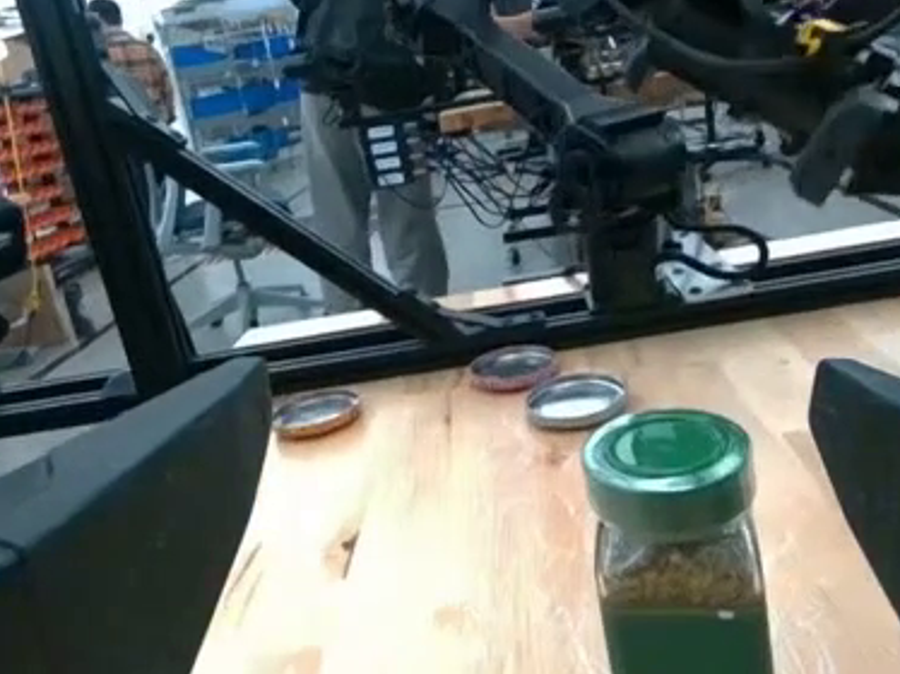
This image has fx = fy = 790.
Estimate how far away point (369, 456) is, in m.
0.47
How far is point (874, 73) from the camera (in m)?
0.40
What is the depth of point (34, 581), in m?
0.06
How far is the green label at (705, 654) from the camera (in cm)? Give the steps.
True size ≈ 4.1 cm
Endpoints: (610, 654), (771, 654)
Size in the image = 771 − 610 = 161 px
Depth = focal length × true size / size in the image = 790 × 4.1 / 161 = 20.1 cm
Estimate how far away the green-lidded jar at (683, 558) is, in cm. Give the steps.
True size ≈ 4.0 cm
Endpoints: (599, 568), (757, 551)
Size in the image = √((757 − 599)² + (568 − 551)²) = 159 px
Depth = focal length × true size / size in the image = 790 × 4.0 / 159 = 19.9 cm
